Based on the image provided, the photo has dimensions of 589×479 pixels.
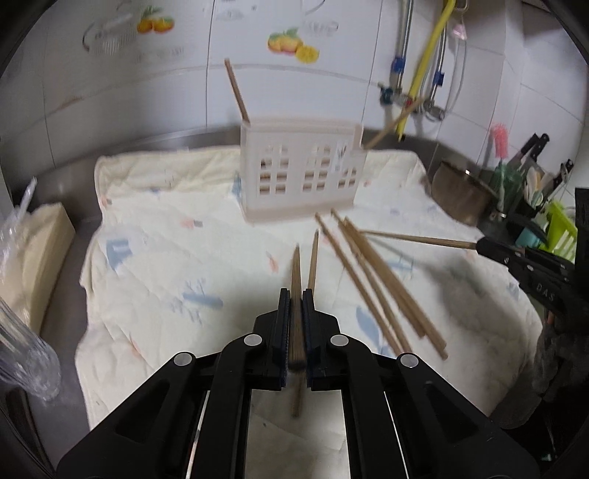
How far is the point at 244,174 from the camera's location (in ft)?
0.957

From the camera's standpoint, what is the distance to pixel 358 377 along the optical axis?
0.180 feet

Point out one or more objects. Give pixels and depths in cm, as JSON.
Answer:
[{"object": "cream quilted mat", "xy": [154, 235], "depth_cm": 27.7}]

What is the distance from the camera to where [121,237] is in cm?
25.1

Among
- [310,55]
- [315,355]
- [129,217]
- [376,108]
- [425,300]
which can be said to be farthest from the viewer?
[376,108]

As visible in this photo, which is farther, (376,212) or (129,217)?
(376,212)

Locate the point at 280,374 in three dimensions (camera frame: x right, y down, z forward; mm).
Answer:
(-5, 43, 62)

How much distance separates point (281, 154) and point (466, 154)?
1.906 feet

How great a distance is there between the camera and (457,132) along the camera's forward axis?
0.500 m

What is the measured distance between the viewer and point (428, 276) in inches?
11.11

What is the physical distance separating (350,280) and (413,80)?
20.25 inches

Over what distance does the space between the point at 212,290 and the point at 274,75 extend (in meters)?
0.360

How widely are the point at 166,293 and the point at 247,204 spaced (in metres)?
0.164

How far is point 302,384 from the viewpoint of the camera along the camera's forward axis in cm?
16.8

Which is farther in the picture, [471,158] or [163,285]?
[471,158]

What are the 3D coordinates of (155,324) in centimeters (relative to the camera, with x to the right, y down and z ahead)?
(-14.4, 8.8, 18.6)

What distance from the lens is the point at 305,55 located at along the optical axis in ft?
1.029

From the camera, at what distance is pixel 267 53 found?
11.44 inches
